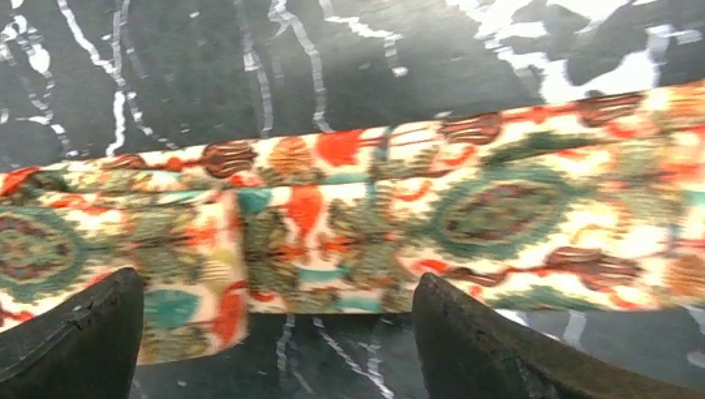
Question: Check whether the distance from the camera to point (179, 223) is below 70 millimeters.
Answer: No

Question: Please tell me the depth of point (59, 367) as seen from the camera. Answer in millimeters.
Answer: 89 millimeters

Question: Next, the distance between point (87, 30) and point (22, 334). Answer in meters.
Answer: 0.111 meters

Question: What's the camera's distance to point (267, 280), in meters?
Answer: 0.173 meters

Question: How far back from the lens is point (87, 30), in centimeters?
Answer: 16.7 centimeters

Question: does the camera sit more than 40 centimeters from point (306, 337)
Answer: No

